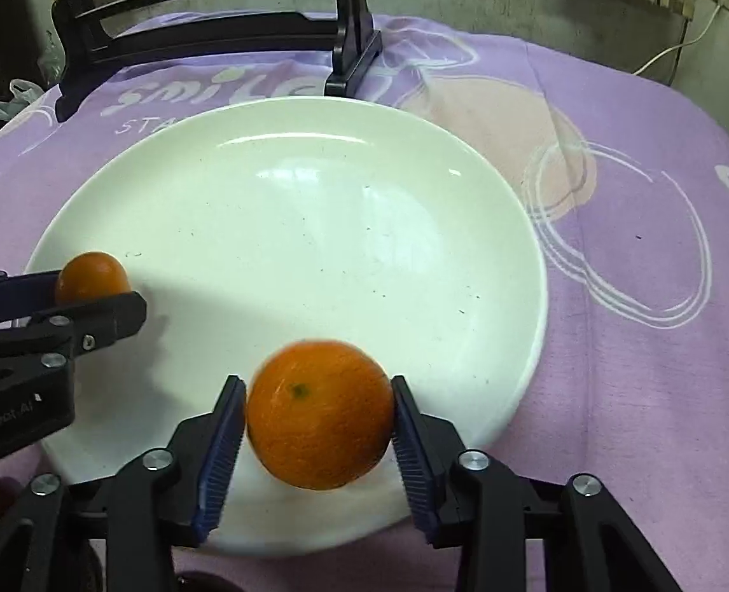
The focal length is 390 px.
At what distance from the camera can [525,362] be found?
5.03 inches

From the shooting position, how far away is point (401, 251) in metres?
0.192

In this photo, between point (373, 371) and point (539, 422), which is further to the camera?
point (539, 422)

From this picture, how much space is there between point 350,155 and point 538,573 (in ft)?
0.768

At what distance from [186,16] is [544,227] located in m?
0.578

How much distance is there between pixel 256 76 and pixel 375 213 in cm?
21.3

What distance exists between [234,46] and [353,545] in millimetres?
397

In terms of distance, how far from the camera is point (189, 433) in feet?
0.272

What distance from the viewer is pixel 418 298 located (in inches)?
6.94

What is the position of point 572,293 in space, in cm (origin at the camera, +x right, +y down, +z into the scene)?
(10.4, -0.1, 17.6)

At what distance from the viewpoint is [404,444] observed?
9.8 centimetres

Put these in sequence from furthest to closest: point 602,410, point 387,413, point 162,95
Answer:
1. point 162,95
2. point 602,410
3. point 387,413

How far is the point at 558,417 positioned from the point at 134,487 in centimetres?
15.3

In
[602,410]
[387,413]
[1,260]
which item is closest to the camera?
[387,413]

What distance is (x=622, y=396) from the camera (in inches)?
5.76

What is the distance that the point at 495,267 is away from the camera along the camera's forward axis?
173 mm

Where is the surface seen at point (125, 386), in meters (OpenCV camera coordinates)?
(-0.104, 0.041, 0.147)

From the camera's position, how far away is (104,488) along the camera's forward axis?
0.208ft

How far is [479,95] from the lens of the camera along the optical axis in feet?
0.883

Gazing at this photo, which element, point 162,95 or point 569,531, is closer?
point 569,531

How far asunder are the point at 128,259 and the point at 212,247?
0.051m

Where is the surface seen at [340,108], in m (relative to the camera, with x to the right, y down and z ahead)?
(-0.013, -0.118, 0.228)

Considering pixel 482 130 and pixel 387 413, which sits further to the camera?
pixel 482 130
